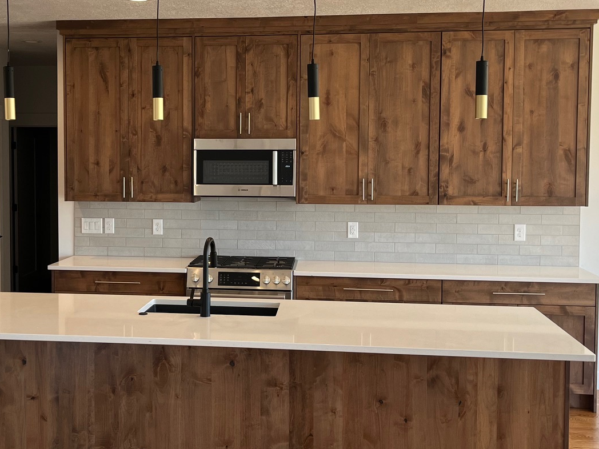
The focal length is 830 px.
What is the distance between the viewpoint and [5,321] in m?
3.55

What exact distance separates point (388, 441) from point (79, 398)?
1.36 metres

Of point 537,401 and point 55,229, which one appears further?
point 55,229

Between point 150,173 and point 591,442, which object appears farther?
point 150,173

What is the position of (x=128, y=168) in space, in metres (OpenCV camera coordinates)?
(-1.20, -0.39, 5.70)

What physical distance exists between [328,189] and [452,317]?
1.95 m

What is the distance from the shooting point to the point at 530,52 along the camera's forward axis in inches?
220

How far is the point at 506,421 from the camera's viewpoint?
3600 millimetres

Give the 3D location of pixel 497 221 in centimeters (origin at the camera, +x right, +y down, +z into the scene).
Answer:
(137, -3, 600)

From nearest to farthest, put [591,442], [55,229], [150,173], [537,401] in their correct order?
[537,401] → [591,442] → [150,173] → [55,229]

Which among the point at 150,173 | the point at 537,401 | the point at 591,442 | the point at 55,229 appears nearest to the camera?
the point at 537,401

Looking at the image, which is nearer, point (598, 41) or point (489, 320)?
point (489, 320)

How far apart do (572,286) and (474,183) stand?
2.91 feet

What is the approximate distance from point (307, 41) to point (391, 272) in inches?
64.6

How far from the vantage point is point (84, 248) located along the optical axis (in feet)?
19.8

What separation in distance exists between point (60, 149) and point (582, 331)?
12.0 feet

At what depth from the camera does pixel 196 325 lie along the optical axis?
3.59m

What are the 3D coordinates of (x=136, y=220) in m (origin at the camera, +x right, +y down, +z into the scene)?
(-1.21, -0.03, 6.07)

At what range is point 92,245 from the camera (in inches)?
238

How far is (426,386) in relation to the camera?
3.61 m

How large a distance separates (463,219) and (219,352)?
287cm

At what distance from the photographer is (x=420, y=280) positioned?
17.7ft

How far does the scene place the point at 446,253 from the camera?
6.02 metres
